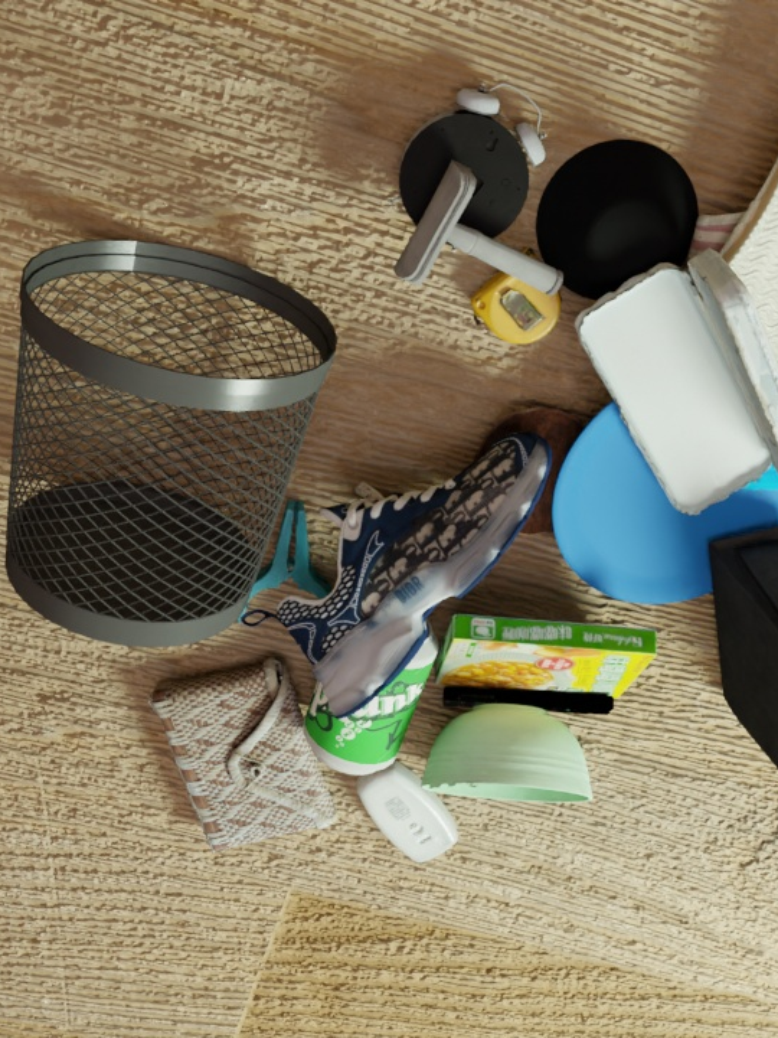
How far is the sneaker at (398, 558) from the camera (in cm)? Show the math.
Edge pixels: (541, 438), (321, 696)
Real span across the line of sight ≈ 26.5 cm
Span in the image = √((541 - 321)² + (696 - 438)²) = 339 px
Focal length ≈ 1320 px
Depth = focal length × real span / span in the image = 1320 × 26.5 / 339 = 103.2 cm
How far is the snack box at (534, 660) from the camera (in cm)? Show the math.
Edge pixels: (444, 646), (653, 660)
Real span across the line of sight ≈ 17.8 cm
Span in the image = √((653 - 444)² + (660 - 646)²) = 209 px
Depth = focal length × real span / span in the image = 1320 × 17.8 / 209 = 112.4 cm
